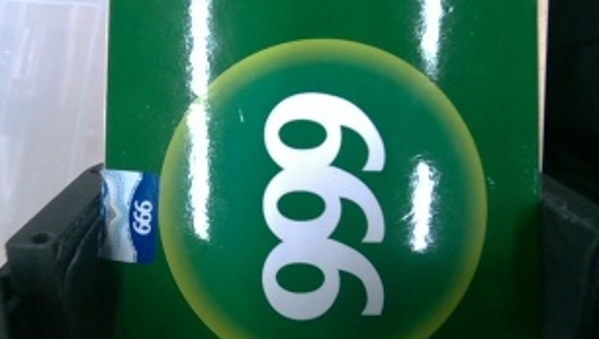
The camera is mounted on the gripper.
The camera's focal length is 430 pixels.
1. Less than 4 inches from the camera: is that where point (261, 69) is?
Yes.
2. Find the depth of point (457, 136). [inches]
2.8
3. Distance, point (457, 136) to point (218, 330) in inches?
2.0
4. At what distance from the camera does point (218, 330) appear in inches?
2.8
